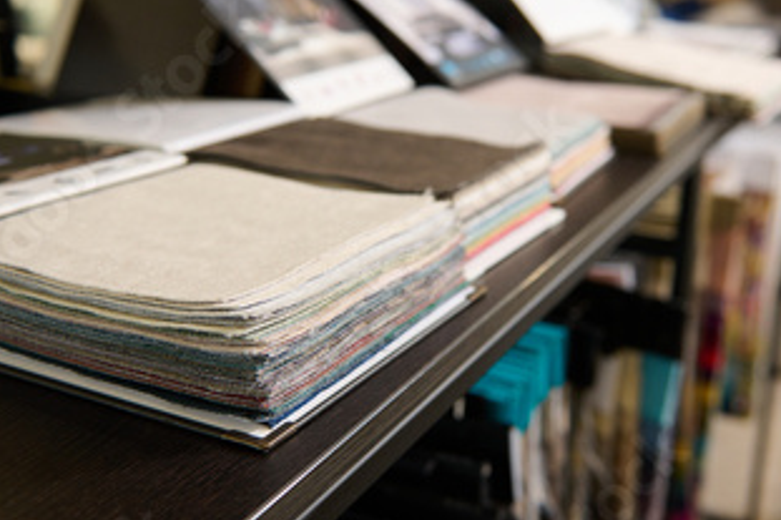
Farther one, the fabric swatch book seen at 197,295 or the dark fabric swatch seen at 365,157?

The dark fabric swatch

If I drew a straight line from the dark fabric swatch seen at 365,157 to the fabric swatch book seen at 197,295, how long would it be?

253 millimeters

